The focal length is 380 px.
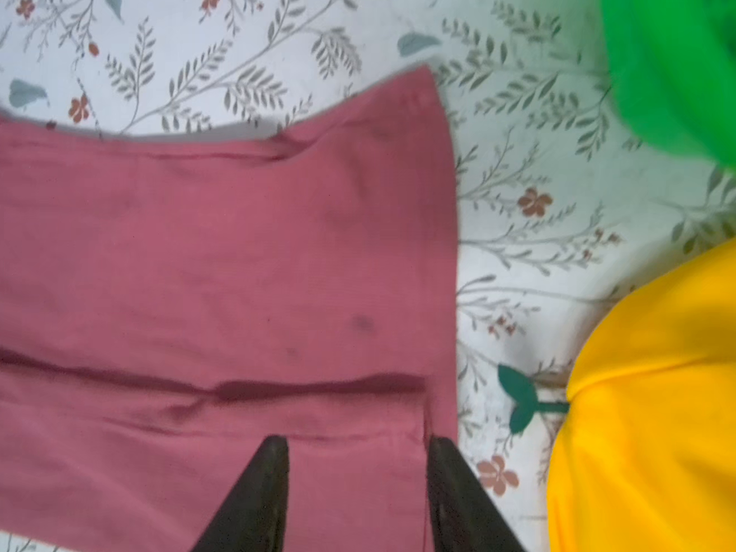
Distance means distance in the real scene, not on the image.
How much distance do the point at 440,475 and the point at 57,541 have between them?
27.3 centimetres

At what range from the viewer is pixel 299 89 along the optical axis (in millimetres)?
205

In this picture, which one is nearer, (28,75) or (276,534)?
(276,534)

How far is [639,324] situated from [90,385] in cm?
29.2

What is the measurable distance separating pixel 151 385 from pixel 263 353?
2.96 inches

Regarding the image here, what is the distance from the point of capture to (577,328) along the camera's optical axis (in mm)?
186

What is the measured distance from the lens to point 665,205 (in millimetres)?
177

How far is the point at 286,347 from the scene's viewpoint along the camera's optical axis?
0.693 feet

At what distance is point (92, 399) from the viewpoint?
225 millimetres

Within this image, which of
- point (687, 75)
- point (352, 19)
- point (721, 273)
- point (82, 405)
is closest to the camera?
point (687, 75)

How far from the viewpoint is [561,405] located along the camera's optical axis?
0.177 m

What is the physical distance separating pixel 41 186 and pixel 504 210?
11.31 inches

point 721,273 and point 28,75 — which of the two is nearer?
point 721,273

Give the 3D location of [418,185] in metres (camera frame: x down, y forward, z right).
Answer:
(-0.045, 0.195, 0.026)

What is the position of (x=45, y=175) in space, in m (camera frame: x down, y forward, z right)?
(-0.062, 0.235, -0.211)

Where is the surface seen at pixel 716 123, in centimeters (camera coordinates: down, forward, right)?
(-3.4, 8.9, 8.2)

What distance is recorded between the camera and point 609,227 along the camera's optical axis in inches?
7.13

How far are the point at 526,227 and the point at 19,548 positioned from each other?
363 millimetres

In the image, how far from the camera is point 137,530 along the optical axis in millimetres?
223

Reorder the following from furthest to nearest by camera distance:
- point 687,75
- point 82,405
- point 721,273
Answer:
point 82,405, point 721,273, point 687,75

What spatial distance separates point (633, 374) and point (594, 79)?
12.8cm

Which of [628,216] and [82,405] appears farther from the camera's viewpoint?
[82,405]

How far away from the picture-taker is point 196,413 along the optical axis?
219 millimetres
